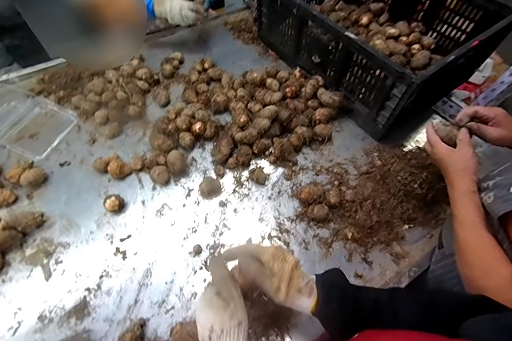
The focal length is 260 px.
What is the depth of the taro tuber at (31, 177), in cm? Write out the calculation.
Endpoints: (18, 183), (47, 173)
Actual size ≈ 7.4 cm
Size in pixels = √((47 - 18)² + (183 - 173)²) = 31 px
Depth = focal length × actual size / size in pixels = 260 × 7.4 / 31 = 62.1 cm
